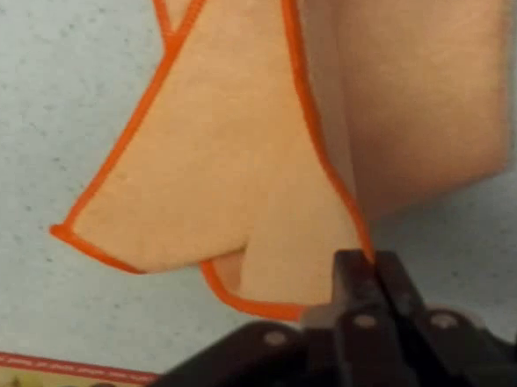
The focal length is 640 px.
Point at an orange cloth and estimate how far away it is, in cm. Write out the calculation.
Location: (367, 126)
Endpoints: (141, 100), (507, 112)
Size in the image = sqrt((507 - 141)^2 + (112 - 100)^2) = 366 px
Actual size: about 14.9 cm
Depth = focal length * actual size / size in the image = 640 * 14.9 / 366 = 26.1 cm
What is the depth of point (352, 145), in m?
0.27
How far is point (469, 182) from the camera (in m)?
0.28
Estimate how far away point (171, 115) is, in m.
0.27
